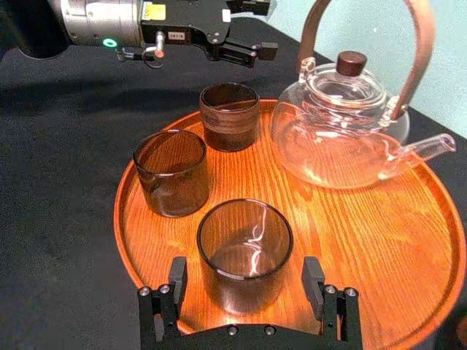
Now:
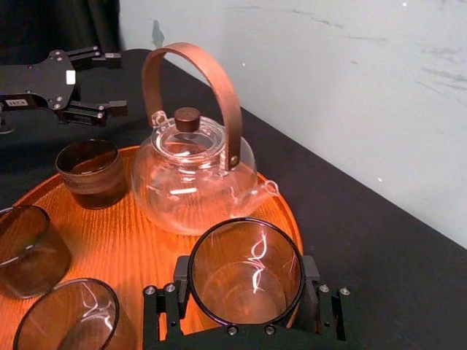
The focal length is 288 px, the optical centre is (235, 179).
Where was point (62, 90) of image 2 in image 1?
[219, 27]
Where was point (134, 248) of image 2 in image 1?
[268, 191]
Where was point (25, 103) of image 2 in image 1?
[183, 38]
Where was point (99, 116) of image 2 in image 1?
[252, 54]
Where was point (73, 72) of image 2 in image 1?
[228, 11]
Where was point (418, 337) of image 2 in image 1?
out of view
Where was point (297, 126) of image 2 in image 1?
[433, 99]
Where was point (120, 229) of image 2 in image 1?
[252, 172]
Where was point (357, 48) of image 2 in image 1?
out of view
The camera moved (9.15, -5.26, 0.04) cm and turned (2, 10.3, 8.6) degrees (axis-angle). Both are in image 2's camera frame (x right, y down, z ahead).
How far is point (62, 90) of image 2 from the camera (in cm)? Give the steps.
In image 1: (219, 27)
Lens distortion: small
Without the rotation = (219, 27) rotated by (-2, -10.3, -8.6) degrees = (144, 43)
Disparity in x = 144 - 62 = 82 px
Pixels from centre = 144 - 235 = -91 px
Depth = (focal length * move right - pixels from centre * move ahead) / disparity = (288 * 9.15 - (-91) * 0.04) / 82 = (2635.2 - (-3.64)) / 82 = 2638.84 / 82 = 32.2 cm
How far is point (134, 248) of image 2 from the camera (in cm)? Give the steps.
In image 1: (268, 191)
Lens distortion: small
Without the rotation = (268, 191) rotated by (-2, -10.3, -8.6) degrees = (218, 200)
Disparity in x = 218 - 134 = 84 px
Pixels from centre = 218 - 235 = -17 px
Depth = (focal length * move right - pixels from centre * move ahead) / disparity = (288 * 9.15 - (-17) * 0.04) / 84 = (2635.2 - (-0.68)) / 84 = 2635.88 / 84 = 31.4 cm
